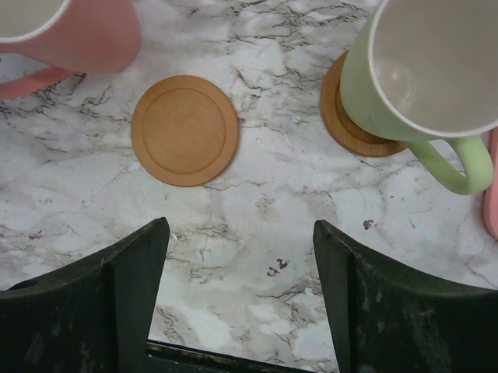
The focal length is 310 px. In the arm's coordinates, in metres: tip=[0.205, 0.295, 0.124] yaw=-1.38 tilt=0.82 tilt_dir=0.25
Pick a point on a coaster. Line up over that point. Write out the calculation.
Coaster: at (185, 130)
Where the gripper would land: (254, 205)
Offset right in the picture ≈ -0.054 m
Offset up in the picture ≈ 0.063 m
Picture right, in the arm's axes = (cos(yaw), sin(yaw)) = (cos(-1.38), sin(-1.38)) = (0.190, -0.982)
Picture up, in the arm's axes = (-sin(yaw), cos(yaw)) = (0.982, 0.190)
Move = offset right × picture right + offset up × picture up = -0.054 × (0.190, -0.982) + 0.063 × (0.982, 0.190) = (0.052, 0.065) m
New position = tip + move = (0.205, 0.295) + (0.052, 0.065) = (0.257, 0.360) m
Length of the move = √(0.052² + 0.065²) = 0.083 m
Lined up to begin with (within 0.02 m)? 0.083 ≥ 0.02, so no
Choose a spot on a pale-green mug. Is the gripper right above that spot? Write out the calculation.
Pale-green mug: at (419, 78)
Where the gripper would land: (254, 205)
Offset right in the picture ≈ 0.128 m
Offset up in the picture ≈ 0.097 m
Picture right, in the arm's axes = (cos(yaw), sin(yaw)) = (cos(-1.38), sin(-1.38)) = (0.190, -0.982)
Picture up, in the arm's axes = (-sin(yaw), cos(yaw)) = (0.982, 0.190)
Move = offset right × picture right + offset up × picture up = 0.128 × (0.190, -0.982) + 0.097 × (0.982, 0.190) = (0.120, -0.107) m
New position = tip + move = (0.205, 0.295) + (0.120, -0.107) = (0.325, 0.188) m
Length of the move = √(0.120² + (-0.107)²) = 0.161 m
Lined up (within 0.02 m)? 0.161 ≥ 0.02, so no
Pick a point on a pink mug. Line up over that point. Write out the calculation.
Pink mug: at (92, 36)
Where the gripper would land: (254, 205)
Offset right in the picture ≈ -0.090 m
Offset up in the picture ≈ 0.110 m
Picture right, in the arm's axes = (cos(yaw), sin(yaw)) = (cos(-1.38), sin(-1.38)) = (0.190, -0.982)
Picture up, in the arm's axes = (-sin(yaw), cos(yaw)) = (0.982, 0.190)
Move = offset right × picture right + offset up × picture up = -0.090 × (0.190, -0.982) + 0.110 × (0.982, 0.190) = (0.091, 0.109) m
New position = tip + move = (0.205, 0.295) + (0.091, 0.109) = (0.296, 0.404) m
Length of the move = √(0.091² + 0.109²) = 0.142 m
Lined up to begin with (within 0.02 m)? 0.142 ≥ 0.02, so no
